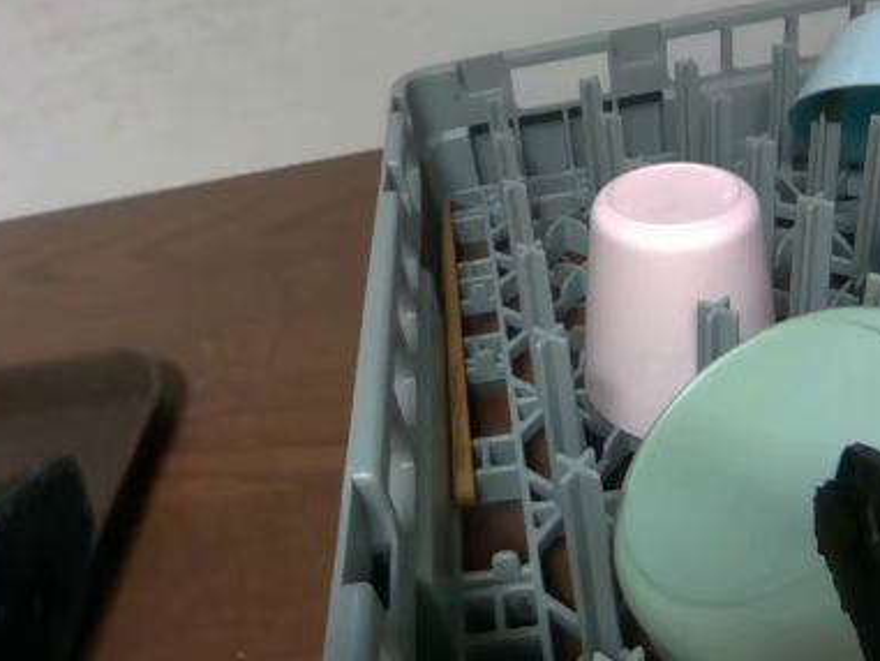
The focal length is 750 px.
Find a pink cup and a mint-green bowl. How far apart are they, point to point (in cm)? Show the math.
Pink cup: pixel (675, 280), depth ≈ 24.4 cm
Mint-green bowl: pixel (763, 447), depth ≈ 17.9 cm
Gap across the image ≈ 3.7 cm
Depth gap = 24.4 − 17.9 = 6.5 cm
Straight-line distance = √(gap across the image² + depth gap²) = √(3.7² + 6.5²) = 7.5 cm
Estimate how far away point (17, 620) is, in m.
0.08
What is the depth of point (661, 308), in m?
0.25
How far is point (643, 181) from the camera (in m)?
0.27
